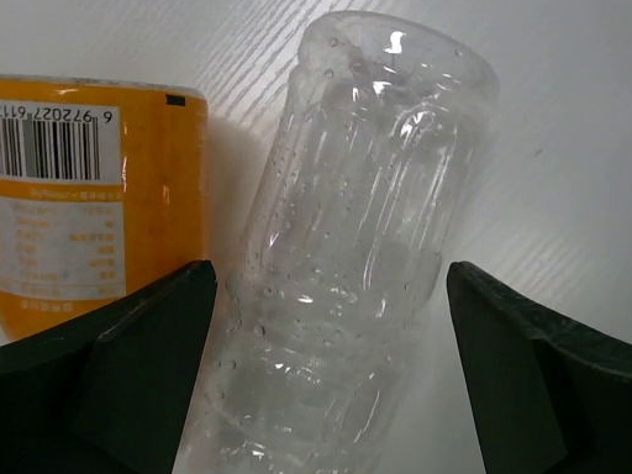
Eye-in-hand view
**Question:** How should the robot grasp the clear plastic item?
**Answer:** Gently around its sides, without squeezing hard

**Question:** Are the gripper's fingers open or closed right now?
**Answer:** Open, fingers apart

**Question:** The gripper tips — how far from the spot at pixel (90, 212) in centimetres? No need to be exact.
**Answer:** 7

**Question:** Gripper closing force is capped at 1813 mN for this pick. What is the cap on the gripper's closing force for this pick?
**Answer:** The closing force is capped at 1813 mN.

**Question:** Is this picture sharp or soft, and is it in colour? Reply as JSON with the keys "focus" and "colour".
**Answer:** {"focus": "soft", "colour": true}

